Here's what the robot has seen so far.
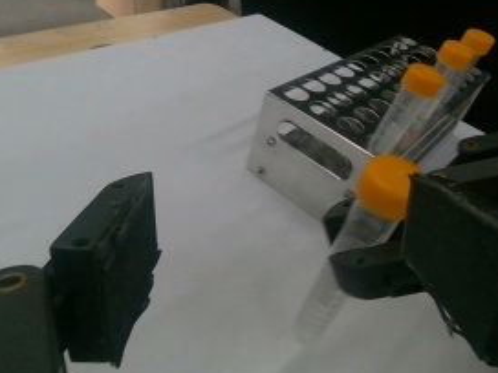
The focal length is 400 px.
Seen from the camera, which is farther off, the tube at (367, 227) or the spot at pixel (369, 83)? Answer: spot at pixel (369, 83)
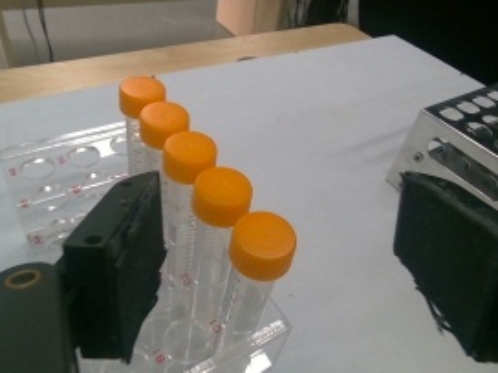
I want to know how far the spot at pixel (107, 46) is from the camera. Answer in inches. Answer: 76.5
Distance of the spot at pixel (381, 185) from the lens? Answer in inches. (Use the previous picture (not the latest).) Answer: 5.0
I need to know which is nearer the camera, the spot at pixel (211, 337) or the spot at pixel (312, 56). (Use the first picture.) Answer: spot at pixel (211, 337)
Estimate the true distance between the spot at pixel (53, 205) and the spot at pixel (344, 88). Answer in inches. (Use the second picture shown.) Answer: 14.5
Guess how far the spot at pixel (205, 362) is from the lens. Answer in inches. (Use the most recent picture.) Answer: 5.7
